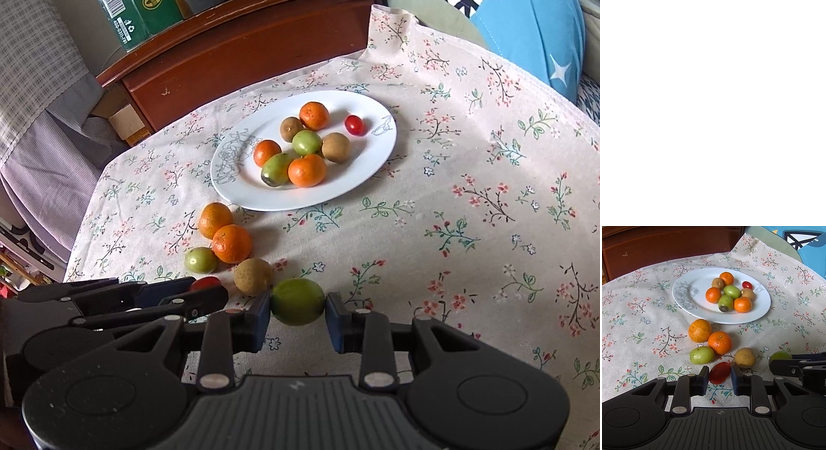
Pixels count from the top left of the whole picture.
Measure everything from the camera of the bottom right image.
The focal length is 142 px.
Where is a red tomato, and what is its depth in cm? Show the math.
Location: (719, 372)
Edge pixels: (712, 383), (727, 362)
Size in pixels = √((727 − 712)² + (383 − 362)²) = 26 px
Actual size ≈ 3.1 cm
Distance = focal length × actual size / size in pixels = 142 × 3.1 / 26 = 16.9 cm
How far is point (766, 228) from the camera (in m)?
0.327
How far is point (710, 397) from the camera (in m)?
0.156
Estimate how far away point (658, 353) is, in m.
0.188
